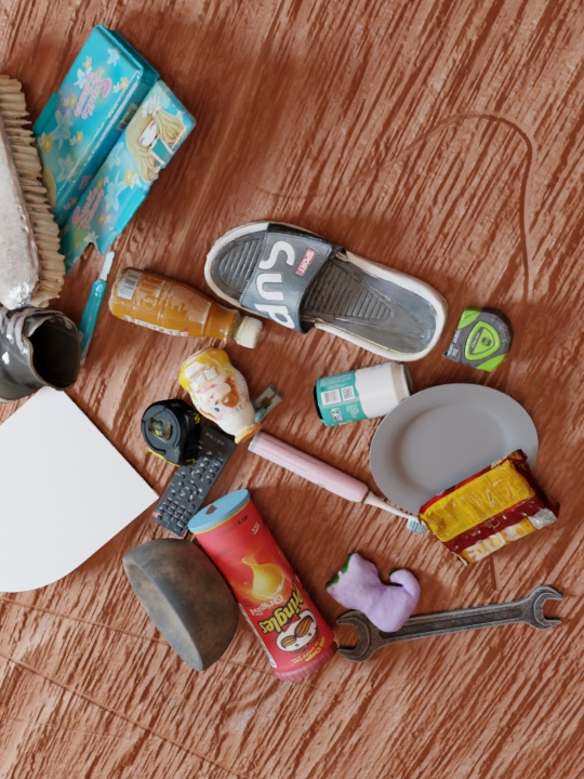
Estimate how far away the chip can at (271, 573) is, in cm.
116.0
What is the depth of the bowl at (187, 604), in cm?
116.4
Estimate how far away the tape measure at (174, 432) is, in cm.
114.0
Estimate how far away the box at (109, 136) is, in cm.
103.7
